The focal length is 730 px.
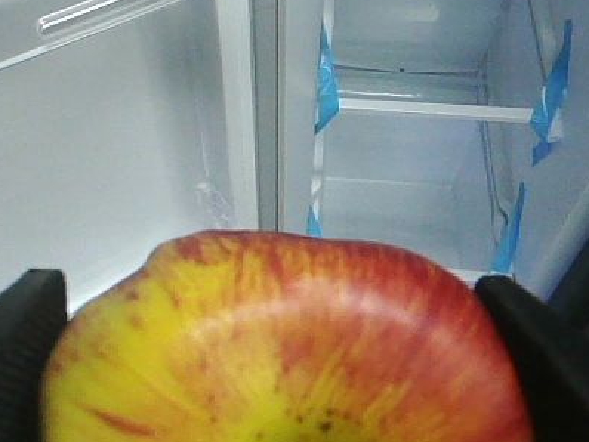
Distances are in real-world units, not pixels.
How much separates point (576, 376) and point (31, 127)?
1.316 ft

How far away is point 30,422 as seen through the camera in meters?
0.105

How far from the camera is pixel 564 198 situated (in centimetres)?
76.7

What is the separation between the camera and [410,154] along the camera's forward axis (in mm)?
1147

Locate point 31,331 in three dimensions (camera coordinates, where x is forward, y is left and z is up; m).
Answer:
(0.104, 0.036, -0.015)

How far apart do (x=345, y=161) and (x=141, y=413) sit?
1106mm

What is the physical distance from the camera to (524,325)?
0.104m

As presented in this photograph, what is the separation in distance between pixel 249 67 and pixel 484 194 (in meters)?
0.626

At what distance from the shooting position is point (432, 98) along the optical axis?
107.4cm

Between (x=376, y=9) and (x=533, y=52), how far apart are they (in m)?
0.247

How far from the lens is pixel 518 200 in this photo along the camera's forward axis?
911mm

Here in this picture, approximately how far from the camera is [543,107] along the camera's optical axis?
2.551ft

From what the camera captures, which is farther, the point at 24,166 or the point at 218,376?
the point at 24,166

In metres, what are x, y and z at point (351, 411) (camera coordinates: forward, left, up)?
(0.094, -0.007, -0.023)

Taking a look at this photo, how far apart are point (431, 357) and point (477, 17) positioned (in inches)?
38.45

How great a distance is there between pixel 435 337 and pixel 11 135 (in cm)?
38.9

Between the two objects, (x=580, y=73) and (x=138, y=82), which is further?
(x=580, y=73)

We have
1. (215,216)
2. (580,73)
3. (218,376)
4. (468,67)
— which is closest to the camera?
(218,376)

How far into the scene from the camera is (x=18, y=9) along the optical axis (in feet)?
1.037

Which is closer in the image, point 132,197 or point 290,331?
point 290,331

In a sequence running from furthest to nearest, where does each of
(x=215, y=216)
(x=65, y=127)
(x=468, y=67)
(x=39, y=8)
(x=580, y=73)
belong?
(x=468, y=67), (x=580, y=73), (x=215, y=216), (x=65, y=127), (x=39, y=8)

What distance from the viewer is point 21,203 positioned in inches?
18.89

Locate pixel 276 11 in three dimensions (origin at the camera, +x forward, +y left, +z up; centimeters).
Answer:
(50.0, 1.3, 14.6)
